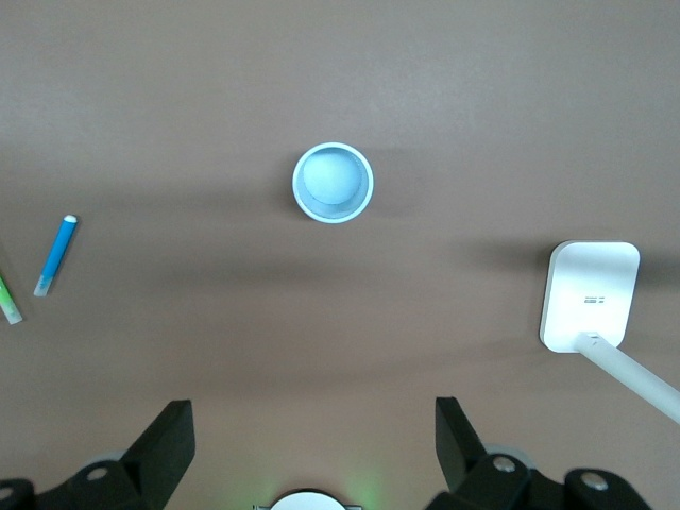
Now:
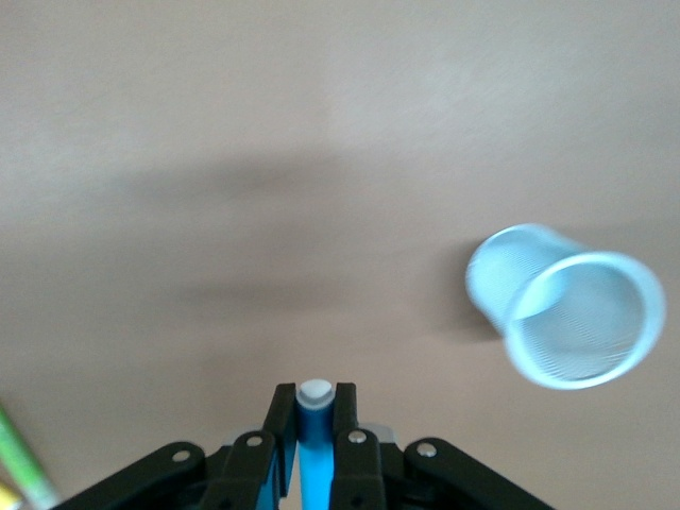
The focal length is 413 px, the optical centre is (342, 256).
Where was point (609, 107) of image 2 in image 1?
[383, 74]
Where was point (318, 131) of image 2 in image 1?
[210, 72]
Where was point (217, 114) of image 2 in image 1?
[148, 56]
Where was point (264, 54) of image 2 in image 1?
[178, 22]
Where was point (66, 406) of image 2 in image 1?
[34, 248]
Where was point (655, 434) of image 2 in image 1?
[423, 292]
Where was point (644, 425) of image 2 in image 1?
[416, 286]
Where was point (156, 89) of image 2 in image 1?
[110, 36]
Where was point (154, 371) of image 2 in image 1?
[98, 226]
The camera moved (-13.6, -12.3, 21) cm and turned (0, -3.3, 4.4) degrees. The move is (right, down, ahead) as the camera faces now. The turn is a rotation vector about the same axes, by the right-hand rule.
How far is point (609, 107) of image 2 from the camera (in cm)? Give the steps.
In image 1: (383, 74)
Lens distortion: small
Corrected for the turn = (383, 74) rotated by (0, 3.3, -4.4) degrees = (393, 69)
Shift in x = 393 - 609 = -216 px
Pixels from centre = 393 - 342 = 51 px
Depth = (focal length · move right - pixels from centre · move ahead) / shift = (413 · (-13.6) - 51 · 21) / (-216) = (-5616.8 - 1071) / (-216) = -6687.8 / (-216) = 31.0 cm
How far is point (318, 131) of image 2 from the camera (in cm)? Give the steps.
In image 1: (210, 72)
Lens distortion: small
Corrected for the turn = (210, 72) rotated by (0, 3.3, -4.4) degrees = (222, 85)
Shift in x = 222 - 318 = -96 px
Pixels from centre = 222 - 342 = -120 px
Depth = (focal length · move right - pixels from centre · move ahead) / shift = (413 · (-13.6) - (-120) · 21) / (-96) = (-5616.8 - (-2520)) / (-96) = -3096.8 / (-96) = 32.3 cm
